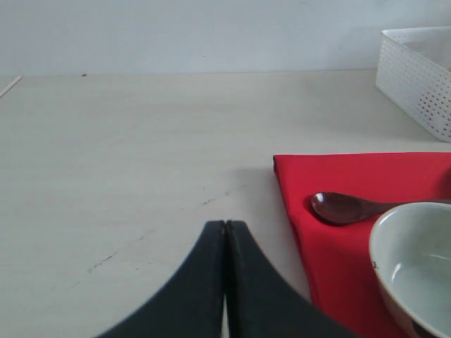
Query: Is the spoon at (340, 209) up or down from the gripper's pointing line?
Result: For pointing at the spoon at (340, 209), the required vertical shift in the tool frame is down.
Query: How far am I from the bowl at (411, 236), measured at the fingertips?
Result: The fingertips are 23.4 cm from the bowl at (411, 236).
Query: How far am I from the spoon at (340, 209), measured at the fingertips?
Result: The fingertips are 25.8 cm from the spoon at (340, 209).
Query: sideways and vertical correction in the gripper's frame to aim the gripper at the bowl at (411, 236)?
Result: Aligning the claw with the bowl at (411, 236) in gripper coordinates takes 15.4 cm right and 9.5 cm down.
